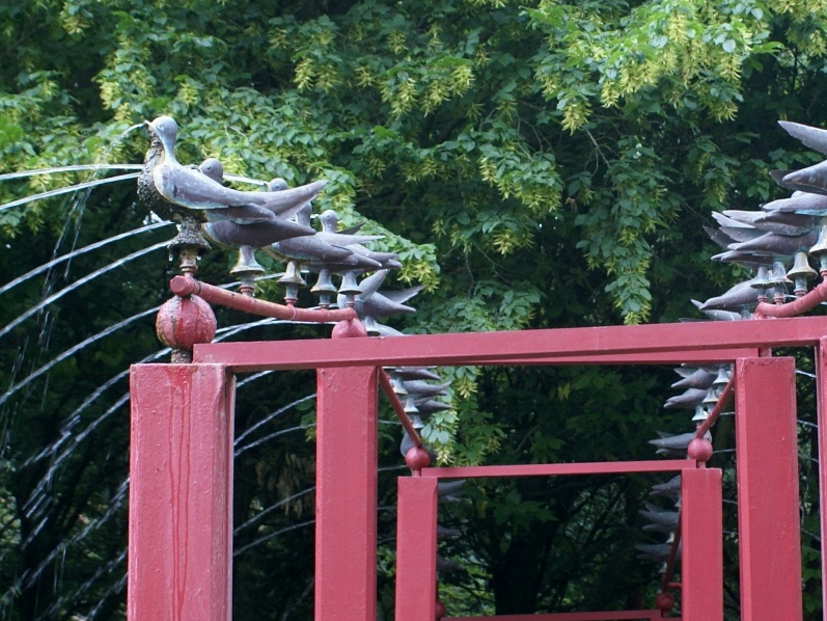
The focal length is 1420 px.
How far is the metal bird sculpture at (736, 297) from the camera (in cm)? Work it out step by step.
Opposite edges: (698, 309), (771, 284)
Physical size ≈ 21.6 cm
Size in the image = √((771 - 698)² + (309 - 284)²) = 77 px
Distance from the camera = focal length · physical size / size in the image = 1420 · 21.6 / 77 = 398.3 cm
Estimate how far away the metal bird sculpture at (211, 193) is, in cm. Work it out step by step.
Opposite edges: (147, 123), (316, 194)
Physical size ≈ 30.8 cm
Size in the image = √((316 - 147)² + (194 - 123)²) = 183 px
Distance from the camera = focal length · physical size / size in the image = 1420 · 30.8 / 183 = 239.0 cm
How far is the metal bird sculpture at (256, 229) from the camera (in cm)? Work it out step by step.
Opposite edges: (206, 236), (324, 184)
Physical size ≈ 23.5 cm
Size in the image = √((324 - 206)² + (236 - 184)²) = 129 px
Distance from the camera = focal length · physical size / size in the image = 1420 · 23.5 / 129 = 258.7 cm
